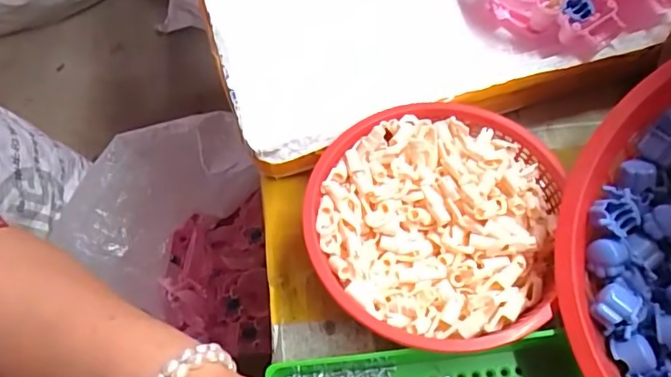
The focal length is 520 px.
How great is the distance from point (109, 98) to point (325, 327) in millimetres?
1214

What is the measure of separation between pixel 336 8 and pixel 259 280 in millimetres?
365

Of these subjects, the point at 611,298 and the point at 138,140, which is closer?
the point at 611,298

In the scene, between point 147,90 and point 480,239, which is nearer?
point 480,239

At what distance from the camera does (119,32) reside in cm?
131.8

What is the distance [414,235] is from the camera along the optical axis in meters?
0.278

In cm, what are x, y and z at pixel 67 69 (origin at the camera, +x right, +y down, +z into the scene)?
(-66.4, -29.6, 128.9)

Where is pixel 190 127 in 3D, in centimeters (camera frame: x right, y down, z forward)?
(-16.5, -7.0, 58.8)

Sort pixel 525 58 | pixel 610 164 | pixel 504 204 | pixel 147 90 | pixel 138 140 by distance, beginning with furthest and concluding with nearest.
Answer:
1. pixel 147 90
2. pixel 138 140
3. pixel 525 58
4. pixel 504 204
5. pixel 610 164

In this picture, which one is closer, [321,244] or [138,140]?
[321,244]

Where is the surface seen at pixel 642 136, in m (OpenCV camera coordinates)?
(0.150, -0.025, 0.254)

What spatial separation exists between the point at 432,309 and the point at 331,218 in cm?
6.7

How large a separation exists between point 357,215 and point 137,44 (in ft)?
4.028

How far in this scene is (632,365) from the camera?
0.221 meters

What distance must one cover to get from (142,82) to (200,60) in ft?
0.506

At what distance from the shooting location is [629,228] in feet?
0.794

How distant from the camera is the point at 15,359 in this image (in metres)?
0.251

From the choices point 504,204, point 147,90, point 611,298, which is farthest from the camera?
point 147,90

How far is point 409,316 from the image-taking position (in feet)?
0.831

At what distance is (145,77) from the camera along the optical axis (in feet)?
4.221

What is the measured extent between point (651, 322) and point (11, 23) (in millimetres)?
1441

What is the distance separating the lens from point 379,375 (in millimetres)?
259

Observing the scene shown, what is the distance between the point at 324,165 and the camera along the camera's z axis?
28.2 cm
